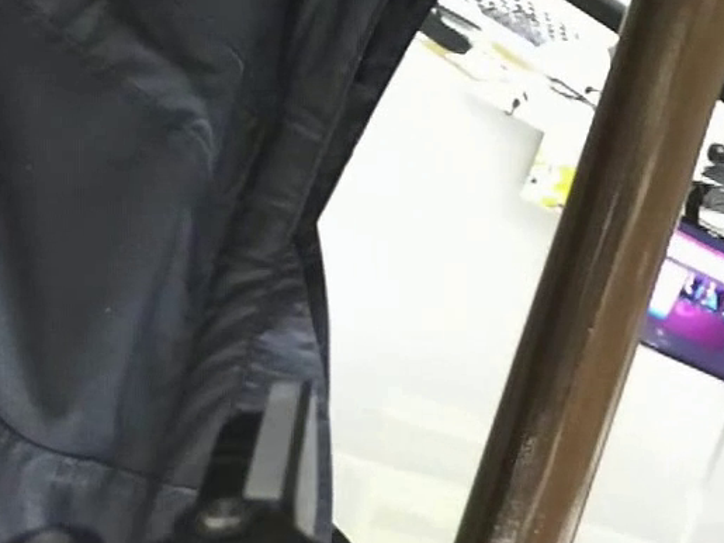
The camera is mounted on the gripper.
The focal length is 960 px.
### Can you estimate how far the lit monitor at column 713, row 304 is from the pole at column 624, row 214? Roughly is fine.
246 cm

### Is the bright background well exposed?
No, it's overexposed

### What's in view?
Dark fabric, a brown pole, a white surface, part of a lit screen, some blurry clutter and part of the gripper.

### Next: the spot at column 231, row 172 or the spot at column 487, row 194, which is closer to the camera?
the spot at column 231, row 172

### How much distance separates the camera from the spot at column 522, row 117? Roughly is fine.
253 cm

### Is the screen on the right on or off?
The screen is on.

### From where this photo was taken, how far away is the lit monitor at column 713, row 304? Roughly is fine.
262 cm

